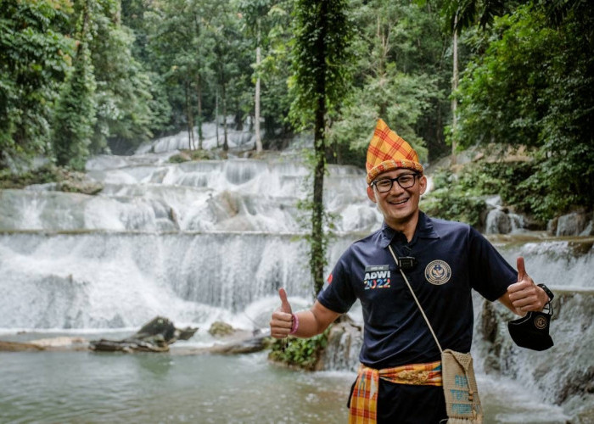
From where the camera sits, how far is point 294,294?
1224 centimetres

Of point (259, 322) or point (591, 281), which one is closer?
point (591, 281)

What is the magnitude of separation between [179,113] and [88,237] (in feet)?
91.1

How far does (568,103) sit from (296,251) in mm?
6622

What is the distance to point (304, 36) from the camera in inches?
301

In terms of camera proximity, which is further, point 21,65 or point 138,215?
point 138,215

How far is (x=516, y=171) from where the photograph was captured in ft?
48.8

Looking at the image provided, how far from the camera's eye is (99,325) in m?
11.5

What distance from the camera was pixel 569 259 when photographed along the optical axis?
714 centimetres

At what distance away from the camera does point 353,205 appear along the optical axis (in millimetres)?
18562

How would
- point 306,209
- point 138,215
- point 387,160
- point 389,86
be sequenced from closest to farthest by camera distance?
point 387,160 < point 306,209 < point 138,215 < point 389,86

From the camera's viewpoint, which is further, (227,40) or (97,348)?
(227,40)

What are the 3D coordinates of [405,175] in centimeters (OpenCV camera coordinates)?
(41, -14, 202)

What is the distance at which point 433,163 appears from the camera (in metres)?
25.5

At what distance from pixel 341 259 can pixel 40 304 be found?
11.4m

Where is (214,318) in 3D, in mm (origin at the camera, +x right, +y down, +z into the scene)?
(-1863, 2398, 11914)

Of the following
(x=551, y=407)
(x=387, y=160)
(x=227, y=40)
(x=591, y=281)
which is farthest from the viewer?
(x=227, y=40)

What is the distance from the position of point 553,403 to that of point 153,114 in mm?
29321

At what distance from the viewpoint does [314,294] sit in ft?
27.1

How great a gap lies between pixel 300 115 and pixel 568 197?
5227 mm

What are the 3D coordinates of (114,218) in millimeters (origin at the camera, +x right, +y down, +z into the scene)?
(-5682, 198, 16438)

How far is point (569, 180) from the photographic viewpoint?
28.3 ft

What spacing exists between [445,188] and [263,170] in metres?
9.68
